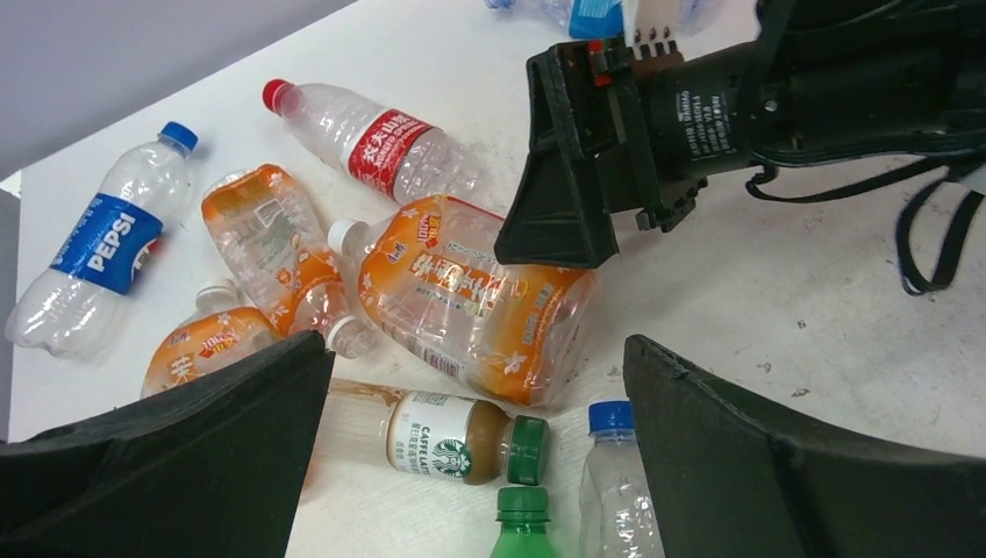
1. Passing an item from the spot of the bottle at (66, 310) to the spot of the blue cap at (611, 415), which image direction does it move: left or right?
right
2. If the image were spun half a turn in its own plane, would the blue cap at (611, 415) lie to the left or right of the bottle at (66, 310)?
left
3. To bring the camera into contact with one of the blue cap at (611, 415) or the bottle at (66, 310), which needs more travel?
the bottle
4. Applying a synthetic depth-of-field filter focused right near the lens, which would lose more detail, the bottle at (66, 310) or the blue cap at (611, 415)?
the bottle
